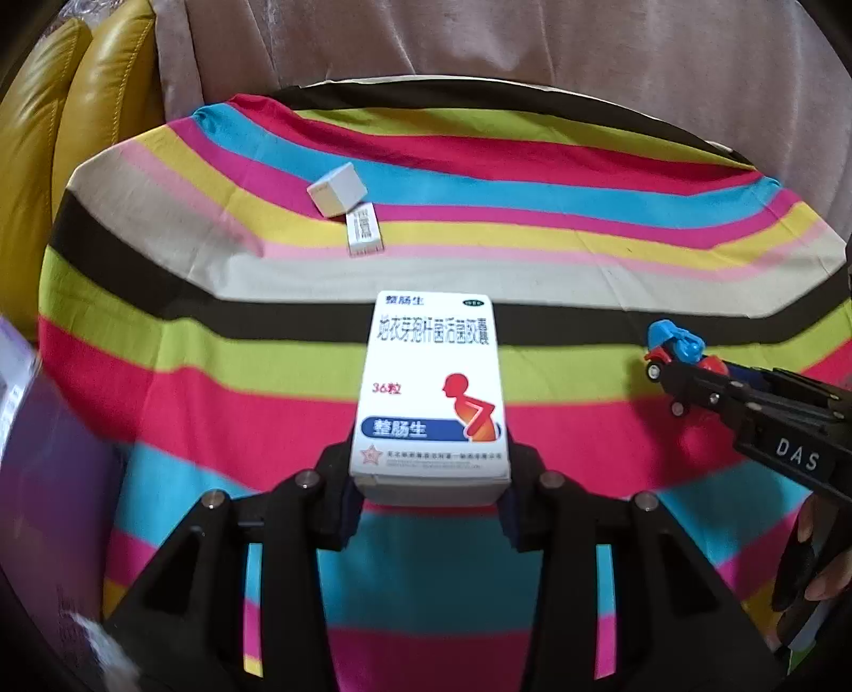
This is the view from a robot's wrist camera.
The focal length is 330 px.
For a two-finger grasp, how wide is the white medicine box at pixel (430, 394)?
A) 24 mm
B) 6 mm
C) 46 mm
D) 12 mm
C)
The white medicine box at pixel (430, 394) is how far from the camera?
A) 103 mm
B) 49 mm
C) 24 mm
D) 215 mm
A)
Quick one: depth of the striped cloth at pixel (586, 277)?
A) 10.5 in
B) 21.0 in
A)
